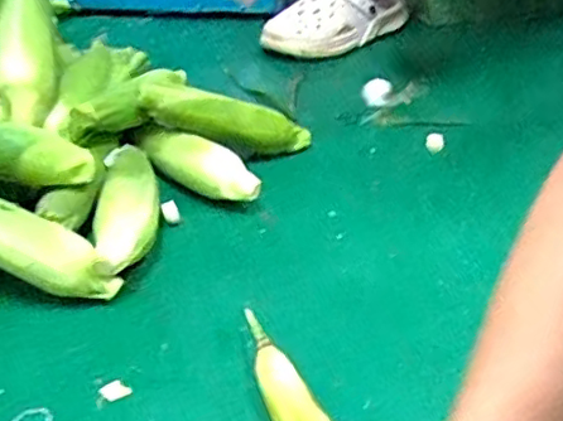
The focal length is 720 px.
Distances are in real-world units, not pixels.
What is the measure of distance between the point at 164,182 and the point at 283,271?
18.9 cm

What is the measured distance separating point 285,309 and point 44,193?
0.270m

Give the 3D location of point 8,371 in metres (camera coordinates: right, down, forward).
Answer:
(-0.224, 0.132, 0.590)

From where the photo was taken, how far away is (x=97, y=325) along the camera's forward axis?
2.098 ft

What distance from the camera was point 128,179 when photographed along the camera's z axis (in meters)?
0.760

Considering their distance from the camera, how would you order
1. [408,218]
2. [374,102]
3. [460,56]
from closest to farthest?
1. [408,218]
2. [374,102]
3. [460,56]

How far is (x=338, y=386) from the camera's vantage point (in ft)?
1.913

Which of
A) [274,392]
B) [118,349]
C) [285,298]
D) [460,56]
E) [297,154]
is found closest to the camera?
[274,392]

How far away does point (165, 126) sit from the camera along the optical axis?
2.755 feet

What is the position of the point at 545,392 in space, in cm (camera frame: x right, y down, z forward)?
(11.3, 7.8, 30.9)

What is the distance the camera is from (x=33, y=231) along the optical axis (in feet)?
2.132

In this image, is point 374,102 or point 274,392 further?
point 374,102

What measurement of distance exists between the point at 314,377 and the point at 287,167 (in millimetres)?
349

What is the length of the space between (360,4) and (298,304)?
72.9cm

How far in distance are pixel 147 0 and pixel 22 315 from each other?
0.810 meters

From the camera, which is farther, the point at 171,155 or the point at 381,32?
the point at 381,32

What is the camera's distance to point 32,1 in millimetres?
779

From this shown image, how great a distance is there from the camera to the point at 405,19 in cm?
129.3

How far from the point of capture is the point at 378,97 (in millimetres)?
1041

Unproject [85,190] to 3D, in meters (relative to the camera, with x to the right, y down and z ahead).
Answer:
(-0.202, -0.020, 0.739)

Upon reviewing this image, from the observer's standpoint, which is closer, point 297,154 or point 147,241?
point 147,241

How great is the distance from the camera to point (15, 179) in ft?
2.324

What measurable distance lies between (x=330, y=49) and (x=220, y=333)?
2.244ft
